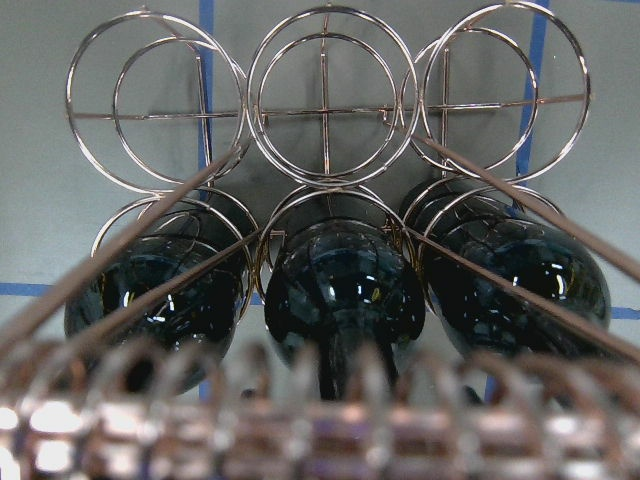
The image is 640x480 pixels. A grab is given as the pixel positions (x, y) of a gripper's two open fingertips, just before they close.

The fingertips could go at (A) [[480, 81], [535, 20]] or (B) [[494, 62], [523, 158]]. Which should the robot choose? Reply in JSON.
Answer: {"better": "A", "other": "slips"}

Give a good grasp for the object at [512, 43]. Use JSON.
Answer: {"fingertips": [[488, 63], [524, 34]]}

